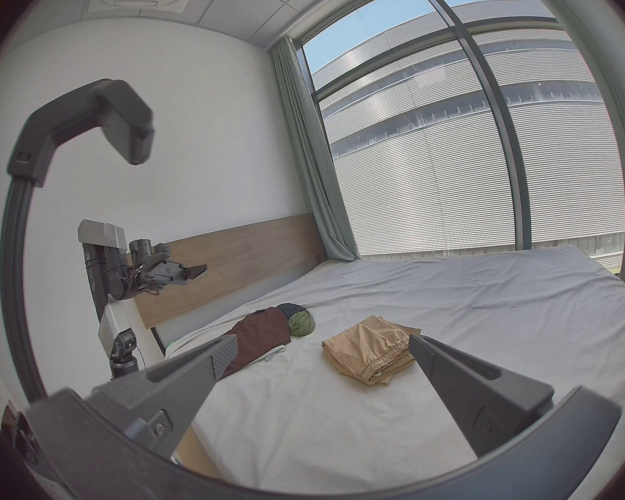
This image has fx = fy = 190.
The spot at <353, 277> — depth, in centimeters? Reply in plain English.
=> In this image, the depth of the spot at <353, 277> is roughly 119.3 cm.
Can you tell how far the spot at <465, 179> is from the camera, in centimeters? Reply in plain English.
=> From the lens, the spot at <465, 179> is about 99.9 cm away.
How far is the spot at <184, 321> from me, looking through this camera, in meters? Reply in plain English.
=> From where the picture was taken, the spot at <184, 321> is about 0.906 m away.
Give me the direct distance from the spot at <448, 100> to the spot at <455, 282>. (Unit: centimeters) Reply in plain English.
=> The distance separating the spot at <448, 100> and the spot at <455, 282> is roughly 126.8 cm.
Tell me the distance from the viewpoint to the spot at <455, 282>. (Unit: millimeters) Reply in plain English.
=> The camera sees the spot at <455, 282> at a depth of 742 mm.
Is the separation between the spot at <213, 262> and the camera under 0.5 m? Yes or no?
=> No.
